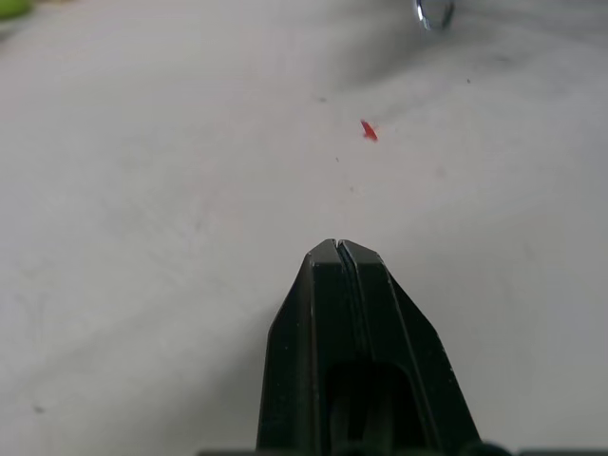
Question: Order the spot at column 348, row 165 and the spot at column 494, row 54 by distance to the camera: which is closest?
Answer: The spot at column 348, row 165

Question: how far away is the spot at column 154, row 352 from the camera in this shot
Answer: 0.120 m

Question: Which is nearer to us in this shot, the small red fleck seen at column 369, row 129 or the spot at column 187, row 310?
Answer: The spot at column 187, row 310

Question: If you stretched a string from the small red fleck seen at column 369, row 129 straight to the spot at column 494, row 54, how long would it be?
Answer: 0.127 m

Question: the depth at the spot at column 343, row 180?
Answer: 0.174 m

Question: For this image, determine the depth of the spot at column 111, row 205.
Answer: 0.161 m

